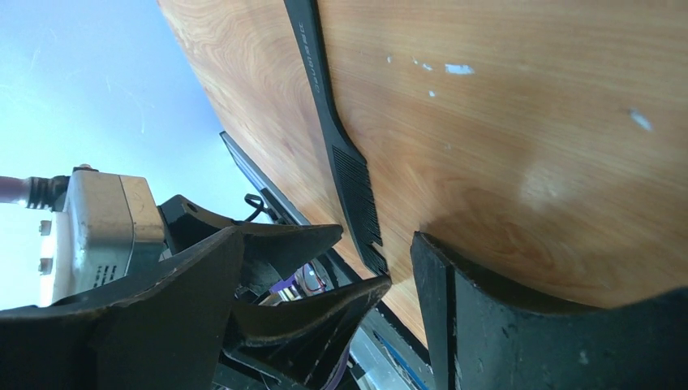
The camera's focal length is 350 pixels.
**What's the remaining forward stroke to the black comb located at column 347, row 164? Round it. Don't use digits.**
four centimetres

